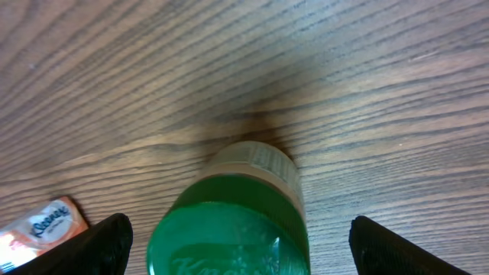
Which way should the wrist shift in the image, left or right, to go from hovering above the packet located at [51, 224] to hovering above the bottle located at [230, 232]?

Right.

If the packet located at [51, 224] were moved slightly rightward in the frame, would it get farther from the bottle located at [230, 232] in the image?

No.

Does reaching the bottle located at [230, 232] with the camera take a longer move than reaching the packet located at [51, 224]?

No.

